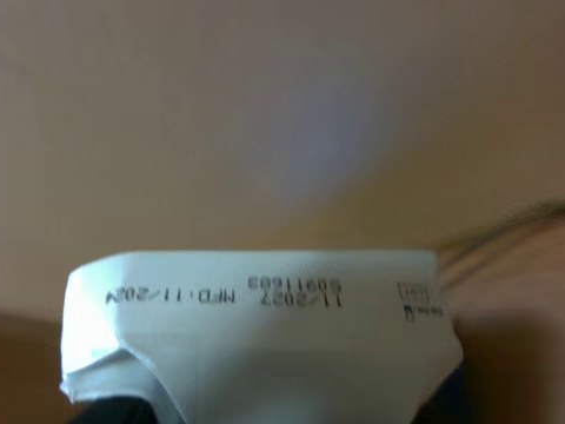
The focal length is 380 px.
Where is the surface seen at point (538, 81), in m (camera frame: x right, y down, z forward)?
(0.105, -0.054, 0.160)

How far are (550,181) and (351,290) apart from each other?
20.2 centimetres

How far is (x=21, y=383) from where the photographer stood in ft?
2.398

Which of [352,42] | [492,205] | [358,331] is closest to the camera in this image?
[358,331]

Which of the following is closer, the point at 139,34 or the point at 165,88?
the point at 139,34

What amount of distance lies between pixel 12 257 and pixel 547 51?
0.504 meters

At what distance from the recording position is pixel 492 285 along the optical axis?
0.903 feet

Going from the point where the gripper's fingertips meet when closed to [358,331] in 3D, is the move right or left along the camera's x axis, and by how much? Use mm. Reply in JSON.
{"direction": "right", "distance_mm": 19}

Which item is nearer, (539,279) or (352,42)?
(352,42)

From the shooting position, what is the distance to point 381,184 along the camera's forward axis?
238 millimetres

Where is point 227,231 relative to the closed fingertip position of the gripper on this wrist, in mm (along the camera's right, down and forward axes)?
(-42, -18, 223)

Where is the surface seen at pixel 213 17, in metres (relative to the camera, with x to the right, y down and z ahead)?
(-0.026, -0.074, 0.143)

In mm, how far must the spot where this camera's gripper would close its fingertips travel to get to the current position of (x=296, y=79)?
119

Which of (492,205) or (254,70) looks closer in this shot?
(254,70)

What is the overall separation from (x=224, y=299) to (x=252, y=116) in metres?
0.132

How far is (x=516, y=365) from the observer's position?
0.246 meters

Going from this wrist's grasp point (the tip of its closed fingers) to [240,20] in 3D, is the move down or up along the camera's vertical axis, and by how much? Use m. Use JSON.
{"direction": "up", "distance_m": 0.107}

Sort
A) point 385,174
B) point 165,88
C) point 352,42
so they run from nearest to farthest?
1. point 352,42
2. point 165,88
3. point 385,174

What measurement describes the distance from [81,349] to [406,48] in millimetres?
149

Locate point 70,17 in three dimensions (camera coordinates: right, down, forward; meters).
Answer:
(-0.084, -0.077, 0.147)

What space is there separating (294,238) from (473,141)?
162mm

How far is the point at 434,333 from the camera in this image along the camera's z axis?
0.253 ft

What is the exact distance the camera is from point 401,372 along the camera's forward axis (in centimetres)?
7.1

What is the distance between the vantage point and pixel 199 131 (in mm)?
205

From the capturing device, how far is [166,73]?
170 millimetres

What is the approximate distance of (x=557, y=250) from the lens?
249 mm

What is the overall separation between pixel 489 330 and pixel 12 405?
0.854 meters
